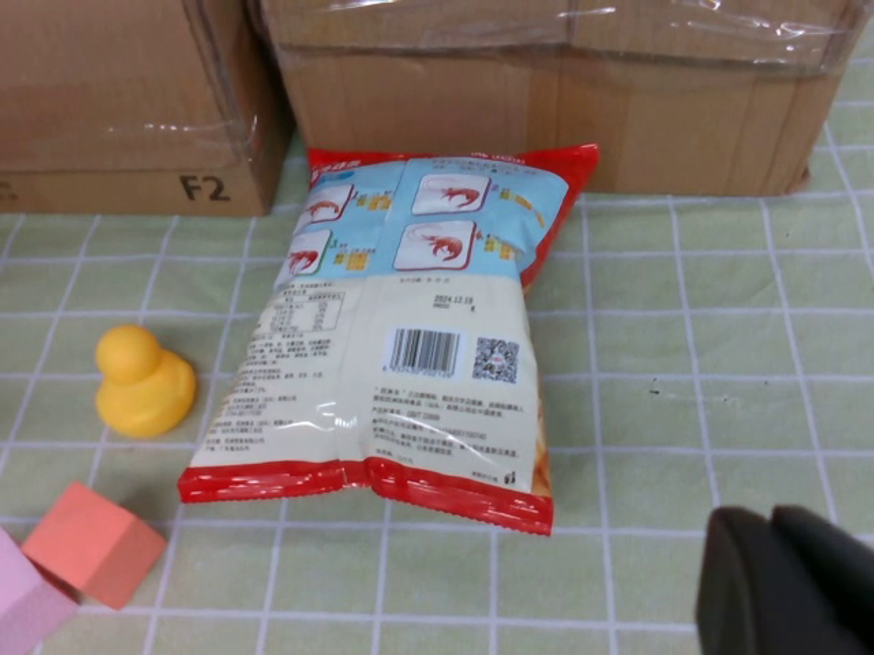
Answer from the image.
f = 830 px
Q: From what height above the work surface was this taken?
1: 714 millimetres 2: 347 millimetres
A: 2
